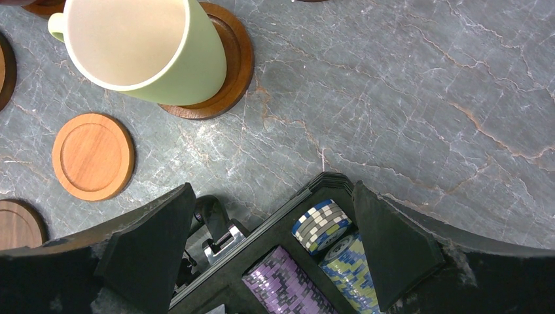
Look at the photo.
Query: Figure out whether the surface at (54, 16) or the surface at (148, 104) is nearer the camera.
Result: the surface at (54, 16)
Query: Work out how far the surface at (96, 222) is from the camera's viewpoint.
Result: roughly 11.5 inches
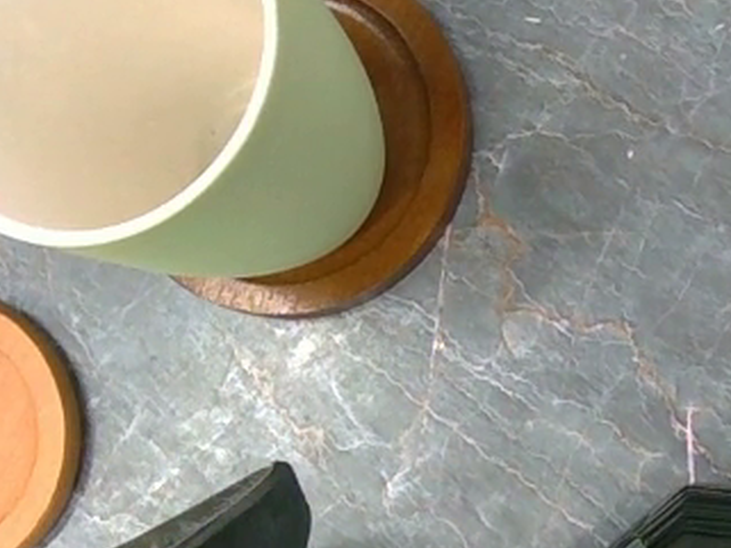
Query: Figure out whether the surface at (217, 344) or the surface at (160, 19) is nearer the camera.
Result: the surface at (160, 19)
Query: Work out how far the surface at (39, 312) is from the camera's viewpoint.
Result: roughly 13.3 inches
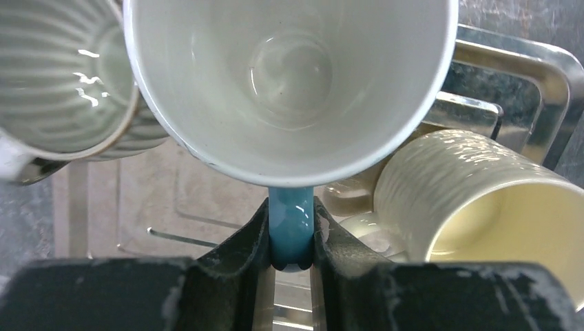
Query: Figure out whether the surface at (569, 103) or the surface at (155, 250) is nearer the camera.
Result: the surface at (569, 103)
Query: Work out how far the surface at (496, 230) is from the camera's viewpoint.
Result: roughly 8.4 inches
